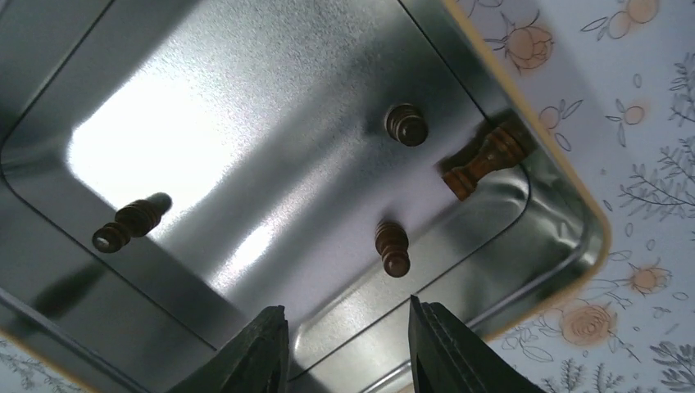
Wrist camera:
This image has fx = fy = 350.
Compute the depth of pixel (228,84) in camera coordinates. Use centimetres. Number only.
14.7
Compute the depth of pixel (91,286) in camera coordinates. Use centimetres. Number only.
17.6
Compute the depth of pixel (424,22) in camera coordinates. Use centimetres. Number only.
13.8
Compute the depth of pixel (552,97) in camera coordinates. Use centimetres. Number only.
15.0
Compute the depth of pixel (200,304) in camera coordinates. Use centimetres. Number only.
18.5
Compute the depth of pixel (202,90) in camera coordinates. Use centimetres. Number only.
14.7
